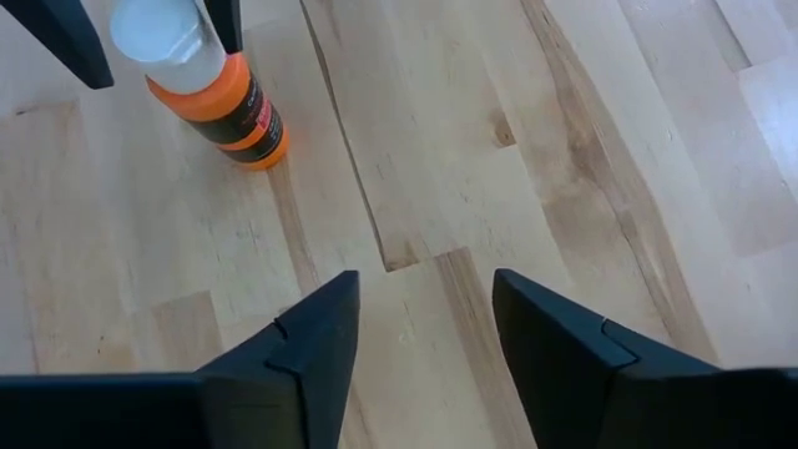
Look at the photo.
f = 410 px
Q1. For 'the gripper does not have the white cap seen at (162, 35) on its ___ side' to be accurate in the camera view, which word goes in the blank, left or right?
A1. right

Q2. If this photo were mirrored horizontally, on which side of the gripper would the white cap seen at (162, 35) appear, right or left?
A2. right

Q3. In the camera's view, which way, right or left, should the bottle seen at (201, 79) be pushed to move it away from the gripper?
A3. left

